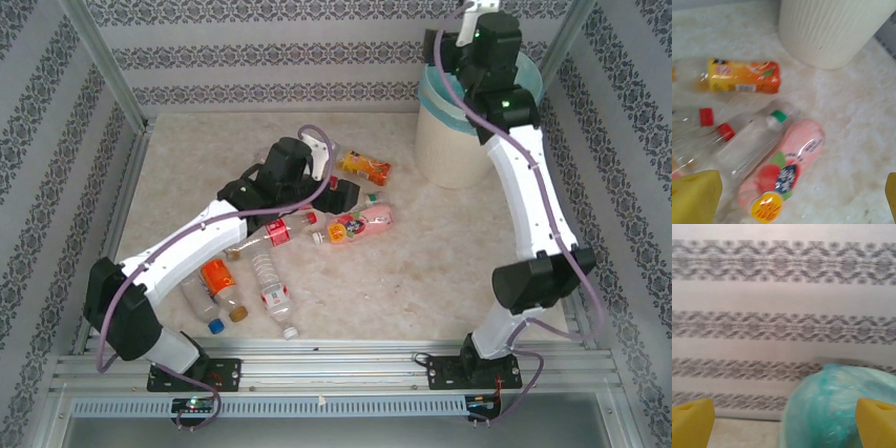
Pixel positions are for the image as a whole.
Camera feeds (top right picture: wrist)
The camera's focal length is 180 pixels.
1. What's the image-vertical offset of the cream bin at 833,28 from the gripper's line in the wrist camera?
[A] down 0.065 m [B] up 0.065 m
[B] up 0.065 m
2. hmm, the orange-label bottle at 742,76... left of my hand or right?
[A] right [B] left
[B] left
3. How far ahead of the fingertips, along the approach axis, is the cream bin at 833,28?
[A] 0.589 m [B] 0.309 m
[B] 0.309 m
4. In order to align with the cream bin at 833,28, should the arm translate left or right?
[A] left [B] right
[B] right
